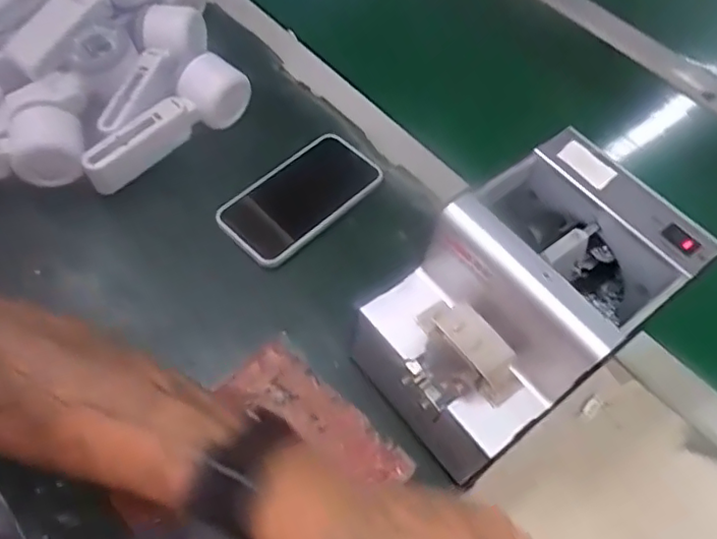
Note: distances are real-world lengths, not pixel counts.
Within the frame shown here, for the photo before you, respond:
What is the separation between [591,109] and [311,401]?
2.623 feet

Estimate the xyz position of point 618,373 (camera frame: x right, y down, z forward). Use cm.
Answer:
(19.9, 8.0, 47.2)

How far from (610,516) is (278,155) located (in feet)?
1.249

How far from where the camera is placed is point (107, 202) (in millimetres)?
515

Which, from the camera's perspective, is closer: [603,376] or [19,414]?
[19,414]

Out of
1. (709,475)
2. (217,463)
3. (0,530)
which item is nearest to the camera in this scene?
(217,463)

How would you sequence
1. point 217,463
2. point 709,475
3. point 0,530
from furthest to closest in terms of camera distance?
1. point 0,530
2. point 709,475
3. point 217,463

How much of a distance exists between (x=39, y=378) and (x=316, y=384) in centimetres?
17.6

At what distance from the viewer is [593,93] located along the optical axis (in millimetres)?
971

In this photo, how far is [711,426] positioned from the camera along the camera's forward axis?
18.00 inches

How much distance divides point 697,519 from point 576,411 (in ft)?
0.332

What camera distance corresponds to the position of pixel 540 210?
1.403 ft

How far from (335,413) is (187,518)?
0.453ft

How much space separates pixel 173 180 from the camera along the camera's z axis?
0.506 m

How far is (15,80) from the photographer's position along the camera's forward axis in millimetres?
500

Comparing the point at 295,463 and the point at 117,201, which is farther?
the point at 117,201

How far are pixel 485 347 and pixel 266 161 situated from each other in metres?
0.266

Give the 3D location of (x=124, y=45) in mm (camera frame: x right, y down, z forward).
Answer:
(-205, -197, 516)

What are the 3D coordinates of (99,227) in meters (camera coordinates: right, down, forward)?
(-0.229, -0.037, 0.521)

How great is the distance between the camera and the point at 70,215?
1.669 ft

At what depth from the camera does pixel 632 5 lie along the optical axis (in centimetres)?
124.3

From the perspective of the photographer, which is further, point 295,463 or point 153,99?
point 153,99

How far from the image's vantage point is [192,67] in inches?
20.65
